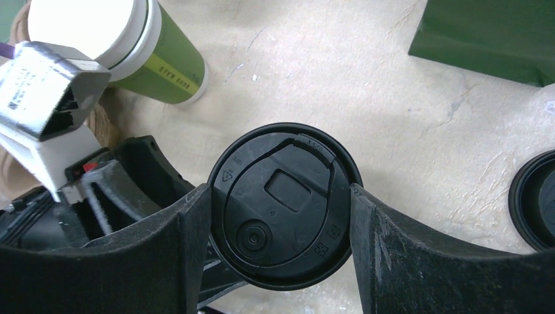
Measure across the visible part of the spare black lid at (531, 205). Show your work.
Actual size ≈ 6.6 cm
Edge pixels: (531, 159), (531, 246)
Size in the image = 246 - 159 = 87 px
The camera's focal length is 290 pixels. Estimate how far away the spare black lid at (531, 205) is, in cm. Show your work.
Distance = focal length × actual size / size in the image = 290 × 6.6 / 87 = 22.0 cm
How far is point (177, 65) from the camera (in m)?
0.240
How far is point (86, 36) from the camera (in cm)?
18.2
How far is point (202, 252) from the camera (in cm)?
12.8
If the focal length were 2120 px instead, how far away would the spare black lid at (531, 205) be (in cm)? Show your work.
Distance = focal length × actual size / size in the image = 2120 × 6.6 / 87 = 160.8 cm
